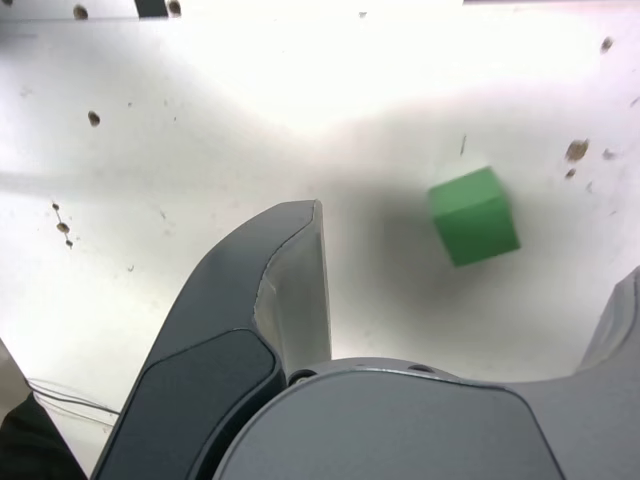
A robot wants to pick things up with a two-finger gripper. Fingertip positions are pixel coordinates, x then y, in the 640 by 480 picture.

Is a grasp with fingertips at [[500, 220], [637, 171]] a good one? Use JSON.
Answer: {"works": false, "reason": "finger_hits_object"}

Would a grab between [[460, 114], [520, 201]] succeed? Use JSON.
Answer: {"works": false, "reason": "finger_hits_object"}

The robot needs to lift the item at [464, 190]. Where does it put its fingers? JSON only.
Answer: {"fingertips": [[423, 225], [521, 191]]}

